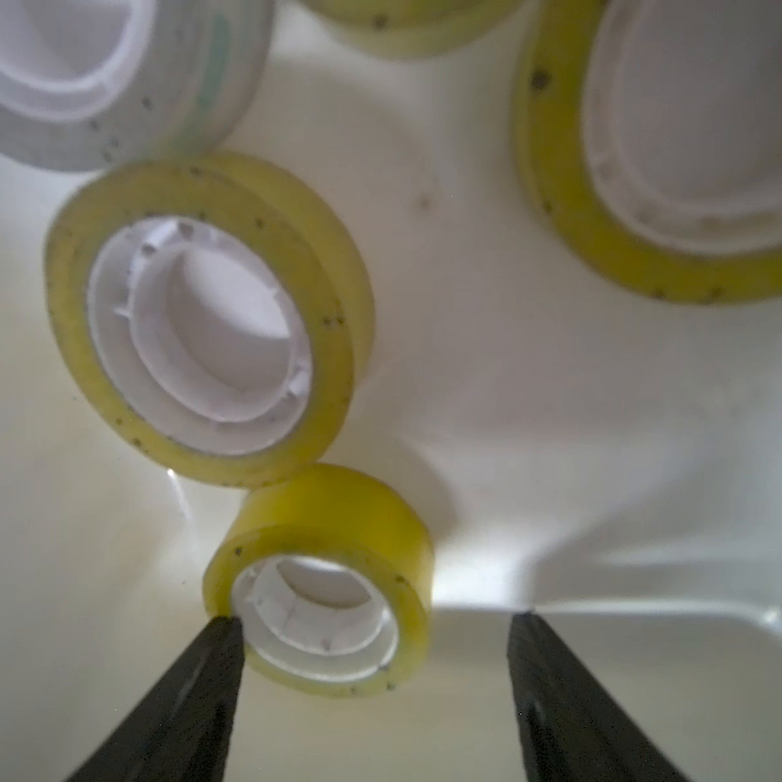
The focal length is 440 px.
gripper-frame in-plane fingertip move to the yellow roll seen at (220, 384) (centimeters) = 2.7 left / 5.3 up
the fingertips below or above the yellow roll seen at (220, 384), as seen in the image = below
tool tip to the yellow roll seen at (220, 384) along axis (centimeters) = 0.8
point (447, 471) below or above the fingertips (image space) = above
